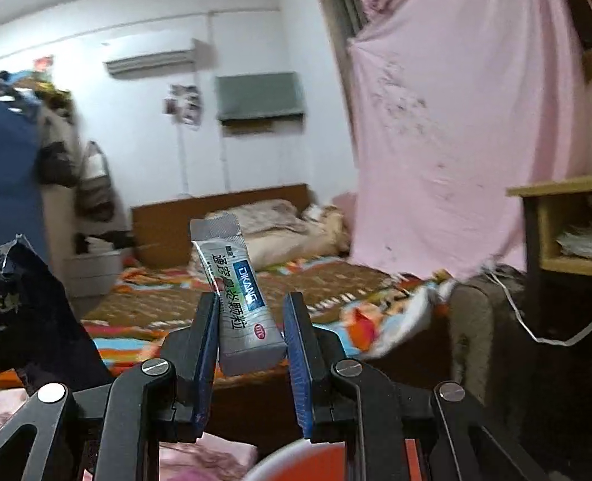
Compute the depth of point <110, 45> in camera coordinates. 2234 millimetres
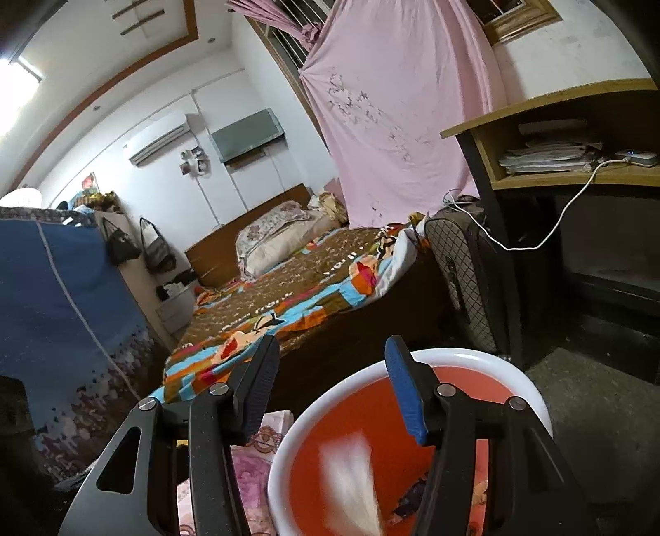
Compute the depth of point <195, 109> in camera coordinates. 2133 millimetres
